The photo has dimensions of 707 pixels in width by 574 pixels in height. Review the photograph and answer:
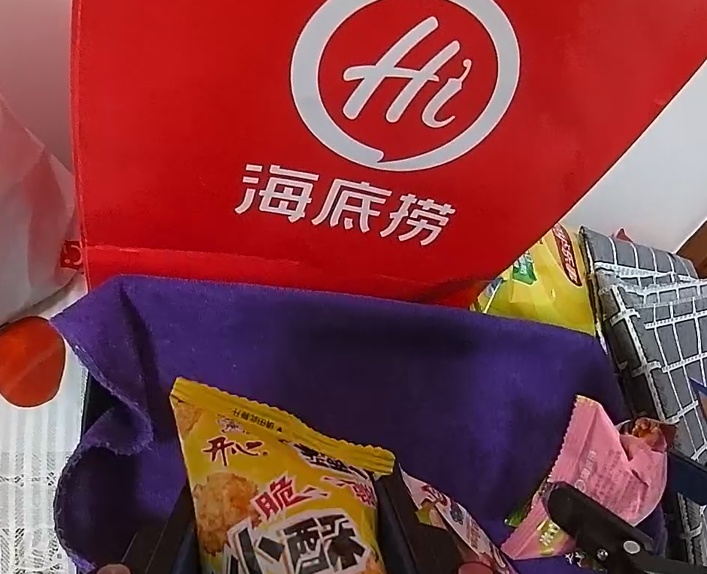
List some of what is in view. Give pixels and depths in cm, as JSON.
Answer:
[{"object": "yellow snack packet", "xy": [293, 548], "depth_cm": 7.9}, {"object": "purple cloth", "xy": [338, 360], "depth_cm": 24.5}]

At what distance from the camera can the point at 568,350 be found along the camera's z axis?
304 mm

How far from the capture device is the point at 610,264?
0.360 metres

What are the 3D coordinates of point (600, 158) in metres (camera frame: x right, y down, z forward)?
(0.117, -0.065, 0.191)

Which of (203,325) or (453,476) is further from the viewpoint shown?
(453,476)

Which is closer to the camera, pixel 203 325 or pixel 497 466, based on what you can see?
pixel 203 325

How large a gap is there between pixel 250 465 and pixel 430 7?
14.5 centimetres

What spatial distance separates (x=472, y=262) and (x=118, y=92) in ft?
0.607

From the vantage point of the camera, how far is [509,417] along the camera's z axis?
27.3cm

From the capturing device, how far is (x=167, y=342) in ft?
0.675

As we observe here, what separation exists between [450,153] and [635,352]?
227 millimetres

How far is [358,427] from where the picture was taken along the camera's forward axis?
230mm

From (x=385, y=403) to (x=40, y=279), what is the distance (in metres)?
0.192

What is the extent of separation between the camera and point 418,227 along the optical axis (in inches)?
8.38

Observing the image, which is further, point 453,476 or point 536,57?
point 453,476

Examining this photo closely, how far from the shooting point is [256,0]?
0.119 metres

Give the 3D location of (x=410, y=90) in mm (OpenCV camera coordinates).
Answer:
(22, -71, 156)

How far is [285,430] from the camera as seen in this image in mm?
112
